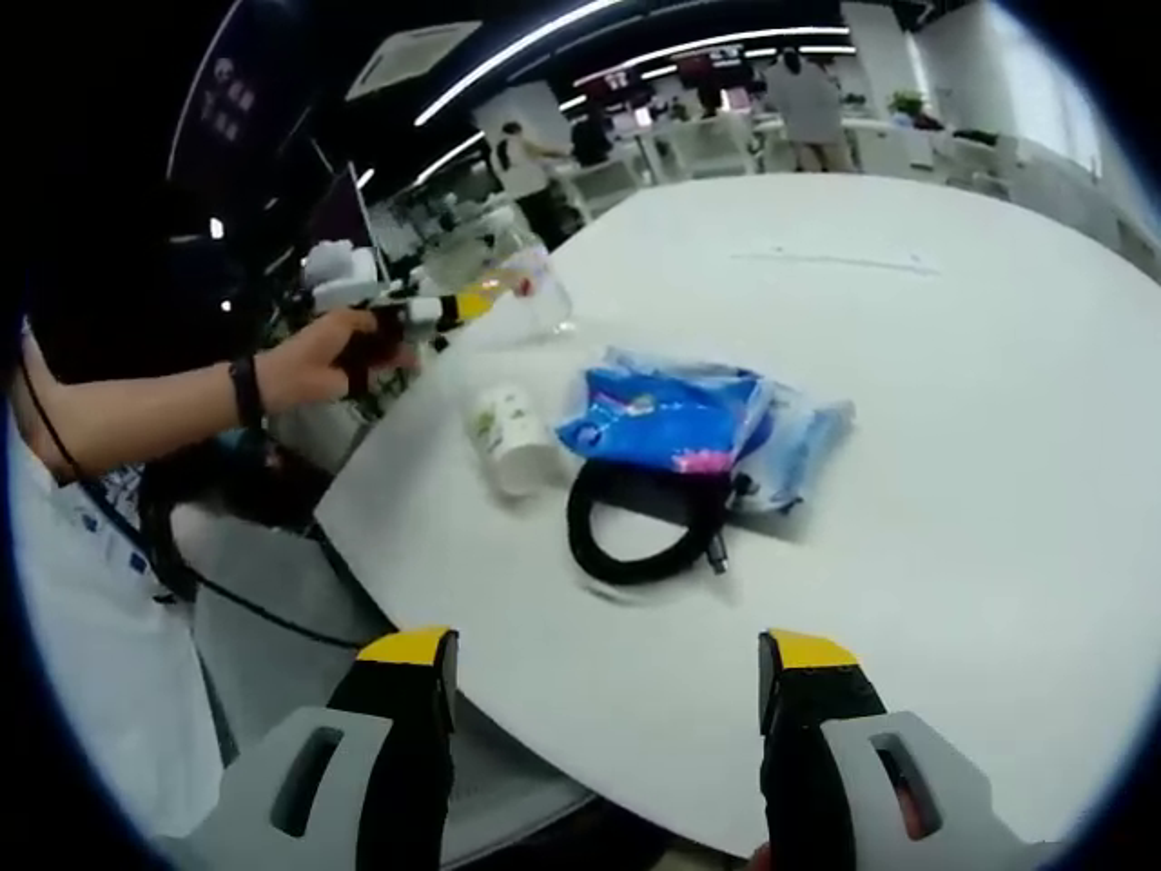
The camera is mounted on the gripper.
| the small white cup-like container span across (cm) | 5.9 |
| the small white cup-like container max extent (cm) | 9.9 |
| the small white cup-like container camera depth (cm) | 28.2 |
